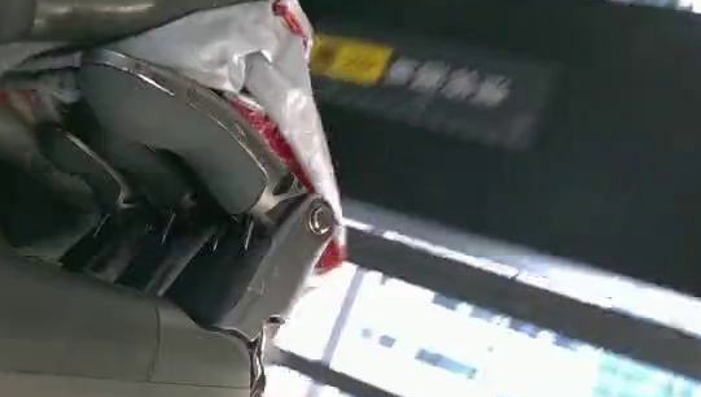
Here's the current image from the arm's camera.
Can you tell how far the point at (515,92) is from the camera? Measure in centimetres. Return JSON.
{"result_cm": 28.6}
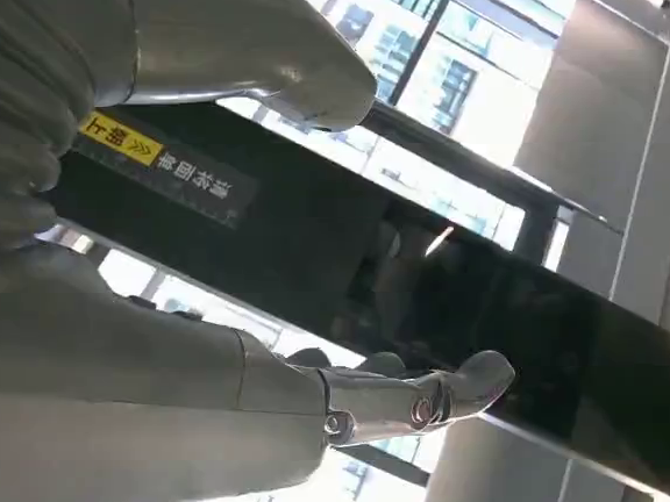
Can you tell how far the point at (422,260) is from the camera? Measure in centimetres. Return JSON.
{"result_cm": 44.5}
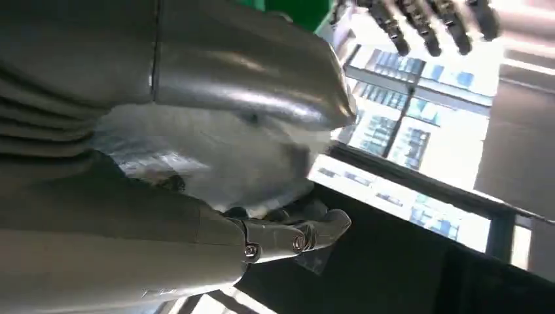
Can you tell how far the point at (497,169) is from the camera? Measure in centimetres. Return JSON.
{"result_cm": 253.2}
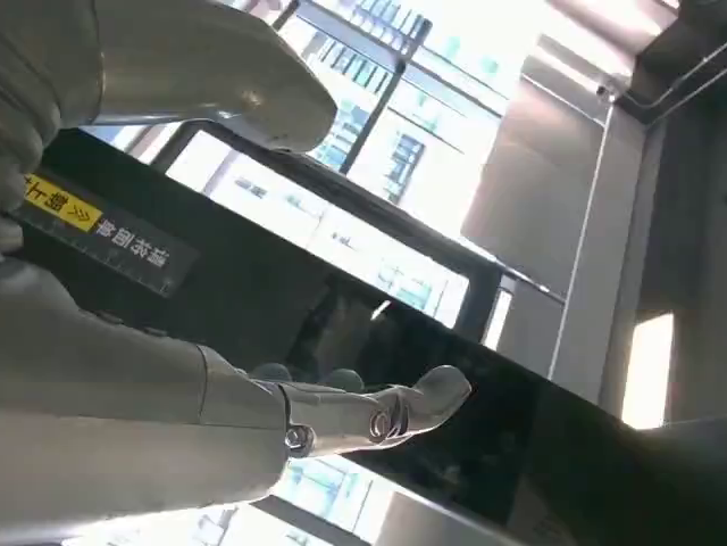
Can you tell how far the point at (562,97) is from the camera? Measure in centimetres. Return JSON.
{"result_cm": 361.9}
